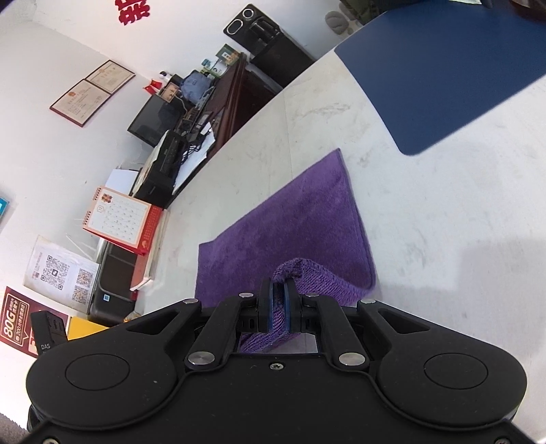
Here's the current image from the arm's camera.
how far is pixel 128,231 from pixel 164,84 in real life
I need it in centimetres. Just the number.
171.7
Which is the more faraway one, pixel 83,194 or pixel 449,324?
pixel 83,194
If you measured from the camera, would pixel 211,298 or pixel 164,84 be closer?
pixel 211,298
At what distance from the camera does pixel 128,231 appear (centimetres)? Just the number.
73.2
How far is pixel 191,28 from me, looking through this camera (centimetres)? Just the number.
144.9
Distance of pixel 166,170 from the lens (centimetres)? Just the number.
102.1
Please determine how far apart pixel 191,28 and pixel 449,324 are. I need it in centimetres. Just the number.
219.1
